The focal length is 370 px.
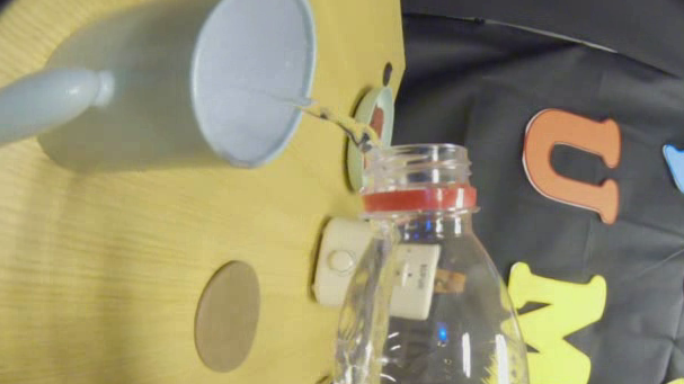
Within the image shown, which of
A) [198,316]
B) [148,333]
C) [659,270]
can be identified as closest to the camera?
[148,333]

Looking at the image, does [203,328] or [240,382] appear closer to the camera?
[203,328]

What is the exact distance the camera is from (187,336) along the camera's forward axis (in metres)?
0.256

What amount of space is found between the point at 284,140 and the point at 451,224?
2.98 inches

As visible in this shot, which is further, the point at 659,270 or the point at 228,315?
the point at 659,270

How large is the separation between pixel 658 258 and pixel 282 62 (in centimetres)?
107.5

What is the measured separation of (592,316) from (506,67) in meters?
0.789

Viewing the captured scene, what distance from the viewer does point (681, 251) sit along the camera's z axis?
2.342 feet

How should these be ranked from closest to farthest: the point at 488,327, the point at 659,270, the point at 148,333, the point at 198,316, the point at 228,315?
1. the point at 488,327
2. the point at 148,333
3. the point at 198,316
4. the point at 228,315
5. the point at 659,270

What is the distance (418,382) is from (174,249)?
214 mm

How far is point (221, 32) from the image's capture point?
0.081 metres

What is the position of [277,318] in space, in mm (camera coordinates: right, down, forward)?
(-83, 167, 418)

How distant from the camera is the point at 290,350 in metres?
0.463

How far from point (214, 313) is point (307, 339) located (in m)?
0.280

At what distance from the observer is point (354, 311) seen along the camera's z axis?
0.097m

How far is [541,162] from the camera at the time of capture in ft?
2.637

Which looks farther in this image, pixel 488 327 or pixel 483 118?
pixel 483 118

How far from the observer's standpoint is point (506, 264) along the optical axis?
0.749m

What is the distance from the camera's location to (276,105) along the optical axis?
12.7 centimetres

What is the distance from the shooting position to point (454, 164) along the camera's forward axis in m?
0.097

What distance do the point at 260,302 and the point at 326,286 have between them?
11.4cm

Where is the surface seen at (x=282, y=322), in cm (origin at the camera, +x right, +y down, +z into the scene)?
(-8.1, 17.9, 43.0)

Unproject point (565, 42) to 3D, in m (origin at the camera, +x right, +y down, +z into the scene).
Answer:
(0.603, -0.567, 0.885)
